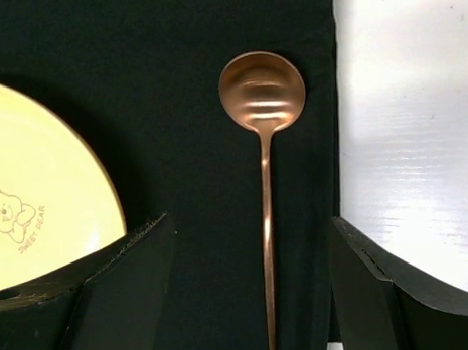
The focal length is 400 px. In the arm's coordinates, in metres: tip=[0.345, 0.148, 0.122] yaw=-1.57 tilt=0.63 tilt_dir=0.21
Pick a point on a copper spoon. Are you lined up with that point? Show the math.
Copper spoon: pixel (266, 188)
Spot straight below the gripper: (279, 166)
Error right in the picture ≈ -0.008 m
Error up in the picture ≈ -0.013 m
Picture right, in the arm's axes = (cos(yaw), sin(yaw)) = (cos(-1.57), sin(-1.57)) = (0.001, -1.000)
Picture up, in the arm's axes = (-sin(yaw), cos(yaw)) = (1.000, 0.001)
Move = error right × picture right + error up × picture up = -0.008 × (0.001, -1.000) + (-0.013) × (1.000, 0.001) = (-0.013, 0.008) m
New position = tip + move = (0.345, 0.148) + (-0.013, 0.008) = (0.332, 0.156) m
Distance to move = √((-0.013)² + 0.008²) = 0.015 m
Lined up (within 0.02 m)? 0.015 < 0.02, so yes
